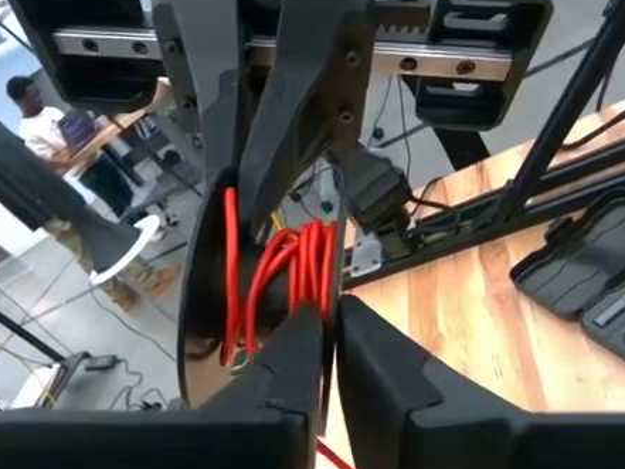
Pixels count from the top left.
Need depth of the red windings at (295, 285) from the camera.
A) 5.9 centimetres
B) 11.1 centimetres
B) 11.1 centimetres
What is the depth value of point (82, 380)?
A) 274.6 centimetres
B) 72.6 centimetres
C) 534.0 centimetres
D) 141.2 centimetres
A) 274.6 centimetres
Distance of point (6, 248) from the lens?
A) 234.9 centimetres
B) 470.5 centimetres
B) 470.5 centimetres
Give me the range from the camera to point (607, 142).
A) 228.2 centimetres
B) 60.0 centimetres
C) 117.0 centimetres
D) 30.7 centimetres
B) 60.0 centimetres
